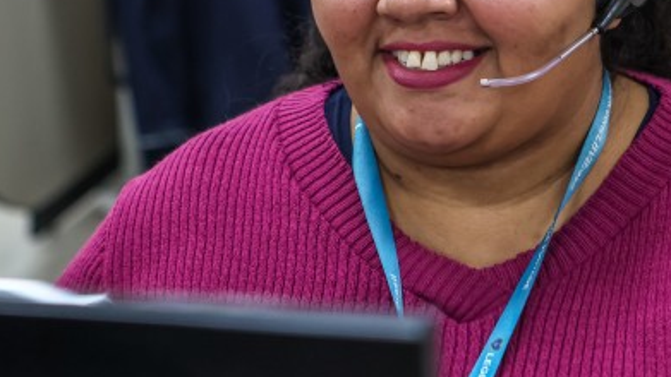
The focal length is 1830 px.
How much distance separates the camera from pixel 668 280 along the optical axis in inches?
45.4

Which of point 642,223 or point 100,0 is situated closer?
point 642,223

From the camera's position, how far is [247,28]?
9.05ft

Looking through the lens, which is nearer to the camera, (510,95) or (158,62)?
(510,95)

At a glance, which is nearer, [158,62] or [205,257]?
[205,257]

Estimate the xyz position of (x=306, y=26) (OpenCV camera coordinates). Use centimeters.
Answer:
(-2, -13, 148)

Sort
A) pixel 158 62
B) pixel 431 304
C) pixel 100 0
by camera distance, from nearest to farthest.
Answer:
pixel 431 304 → pixel 158 62 → pixel 100 0

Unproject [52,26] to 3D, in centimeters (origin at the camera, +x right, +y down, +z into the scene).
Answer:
(-51, -29, 330)

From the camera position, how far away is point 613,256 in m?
1.18

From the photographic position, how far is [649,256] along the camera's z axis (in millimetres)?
1170

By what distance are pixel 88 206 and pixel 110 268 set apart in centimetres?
228

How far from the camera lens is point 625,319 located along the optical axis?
1145mm

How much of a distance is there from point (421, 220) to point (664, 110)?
0.60ft

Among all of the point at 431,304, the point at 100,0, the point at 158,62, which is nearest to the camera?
the point at 431,304

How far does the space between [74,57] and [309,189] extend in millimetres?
2218

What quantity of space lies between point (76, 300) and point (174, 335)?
0.23ft

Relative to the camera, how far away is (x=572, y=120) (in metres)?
1.25

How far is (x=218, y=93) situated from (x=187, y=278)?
1.61 meters

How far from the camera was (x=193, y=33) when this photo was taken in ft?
9.44

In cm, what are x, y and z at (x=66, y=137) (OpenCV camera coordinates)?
(-50, -9, 337)

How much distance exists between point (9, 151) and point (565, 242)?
211 cm

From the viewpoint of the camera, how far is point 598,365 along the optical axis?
3.70ft

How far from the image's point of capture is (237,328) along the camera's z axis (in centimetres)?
58
